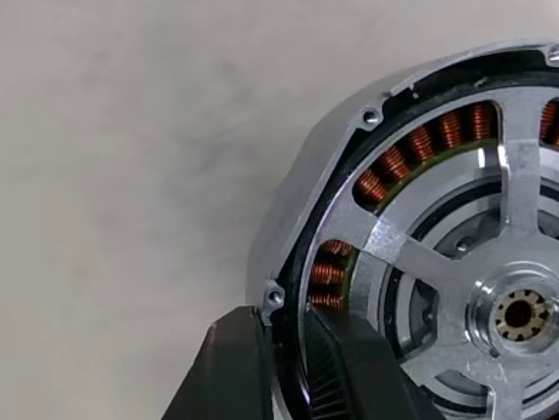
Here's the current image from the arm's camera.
How far from the camera would you say the spoked rotor at (518, 315) is? Roughly is fine.
10 centimetres
In this image, which is closer: pixel (176, 0) or pixel (317, 277)?
Pixel (317, 277)
Estimate how far pixel (317, 277) lies from the spoked rotor at (518, 315) in the physical scene. Roughly is fine.
3 centimetres
Pick the farther one: the motor housing at (298, 237) or pixel (103, 213).
Pixel (103, 213)
Pixel (233, 136) and pixel (327, 309): which one is nearer to the camera?
Pixel (327, 309)
camera to pixel (308, 320) distance pls
Roughly is fine.
9 centimetres
If I drew a straight line from pixel (103, 213) to the motor housing at (298, 237), how long would it be? Roughly is fine.
5 centimetres
